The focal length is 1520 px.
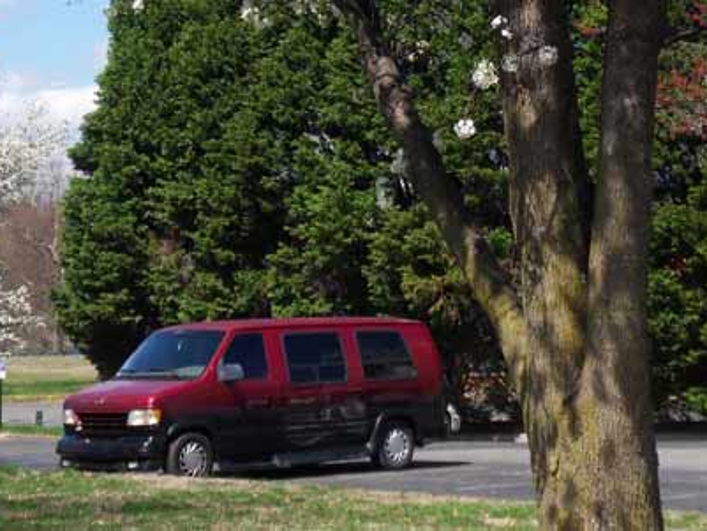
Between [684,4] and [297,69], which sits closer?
[684,4]

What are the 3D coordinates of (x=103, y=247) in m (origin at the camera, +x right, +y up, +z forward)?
(-5.67, 0.40, 34.38)

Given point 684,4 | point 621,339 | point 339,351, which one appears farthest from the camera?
point 684,4

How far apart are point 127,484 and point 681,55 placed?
13783 millimetres

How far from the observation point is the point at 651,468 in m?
6.91

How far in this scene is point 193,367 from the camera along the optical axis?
17.4 meters

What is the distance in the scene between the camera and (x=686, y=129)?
24.3 m

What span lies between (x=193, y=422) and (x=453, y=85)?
1164 centimetres

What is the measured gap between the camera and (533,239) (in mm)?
7144

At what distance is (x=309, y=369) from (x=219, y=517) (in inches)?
258

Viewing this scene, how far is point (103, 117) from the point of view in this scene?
34910 millimetres

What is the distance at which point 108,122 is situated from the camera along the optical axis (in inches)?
1364

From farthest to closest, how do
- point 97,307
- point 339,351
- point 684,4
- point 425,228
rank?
point 97,307 → point 425,228 → point 684,4 → point 339,351

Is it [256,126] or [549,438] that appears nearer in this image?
[549,438]

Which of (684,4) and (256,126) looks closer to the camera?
(684,4)

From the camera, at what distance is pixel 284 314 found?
29502mm

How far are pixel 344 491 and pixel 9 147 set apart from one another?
23.9m

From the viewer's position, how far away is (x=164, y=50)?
1324 inches

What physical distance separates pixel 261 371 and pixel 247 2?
849cm

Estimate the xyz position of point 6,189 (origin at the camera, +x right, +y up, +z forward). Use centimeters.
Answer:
(-842, 184, 3669)

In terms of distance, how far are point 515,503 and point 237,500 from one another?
7.71 ft

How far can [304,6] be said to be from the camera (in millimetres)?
9612

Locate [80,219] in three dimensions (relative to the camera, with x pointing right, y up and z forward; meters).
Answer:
(-6.41, 1.08, 35.57)
